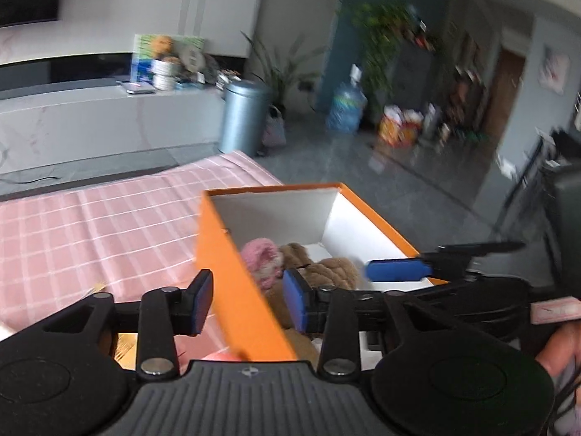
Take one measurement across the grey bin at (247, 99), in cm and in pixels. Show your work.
True span ~ 22.2 cm
Opposite edges: (224, 115), (265, 120)
Span in the image = sqrt((265 - 224)**2 + (120 - 115)**2) = 41 px
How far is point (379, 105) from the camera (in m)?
2.508
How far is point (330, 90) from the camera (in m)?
2.446
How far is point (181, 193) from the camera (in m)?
0.532
